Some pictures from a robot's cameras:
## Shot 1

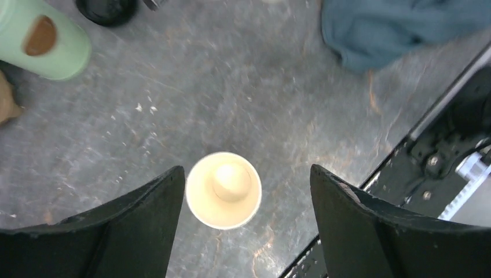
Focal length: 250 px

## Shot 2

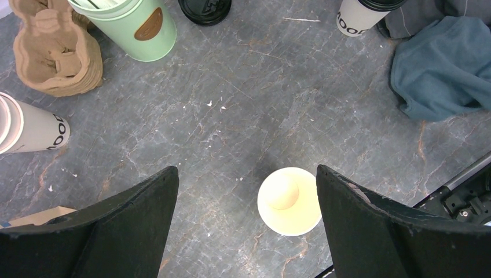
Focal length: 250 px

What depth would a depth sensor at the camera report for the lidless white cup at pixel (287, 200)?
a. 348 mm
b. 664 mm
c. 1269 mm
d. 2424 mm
a. 348 mm
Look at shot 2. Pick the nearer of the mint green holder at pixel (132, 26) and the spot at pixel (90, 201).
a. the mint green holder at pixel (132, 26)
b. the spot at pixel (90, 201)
a. the mint green holder at pixel (132, 26)
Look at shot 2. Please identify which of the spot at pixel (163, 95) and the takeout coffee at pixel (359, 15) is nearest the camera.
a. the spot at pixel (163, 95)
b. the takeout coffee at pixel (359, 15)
b. the takeout coffee at pixel (359, 15)
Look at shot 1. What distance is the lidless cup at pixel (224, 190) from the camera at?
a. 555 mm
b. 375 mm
b. 375 mm
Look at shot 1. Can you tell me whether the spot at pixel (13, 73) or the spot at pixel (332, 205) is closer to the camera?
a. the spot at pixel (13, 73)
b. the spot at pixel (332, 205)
b. the spot at pixel (332, 205)
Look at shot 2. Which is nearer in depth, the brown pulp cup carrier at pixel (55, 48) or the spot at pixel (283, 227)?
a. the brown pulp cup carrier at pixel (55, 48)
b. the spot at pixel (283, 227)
b. the spot at pixel (283, 227)
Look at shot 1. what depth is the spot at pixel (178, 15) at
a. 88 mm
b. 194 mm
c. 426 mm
c. 426 mm
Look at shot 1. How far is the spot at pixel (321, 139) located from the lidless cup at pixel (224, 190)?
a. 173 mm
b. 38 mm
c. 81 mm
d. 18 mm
a. 173 mm
